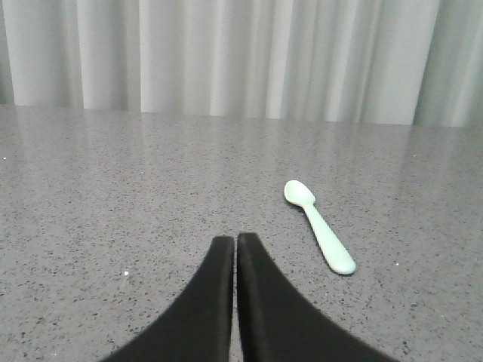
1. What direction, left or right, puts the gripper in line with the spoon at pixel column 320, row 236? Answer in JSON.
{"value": "right"}
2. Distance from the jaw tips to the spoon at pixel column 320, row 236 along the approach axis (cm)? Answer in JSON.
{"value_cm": 19.0}
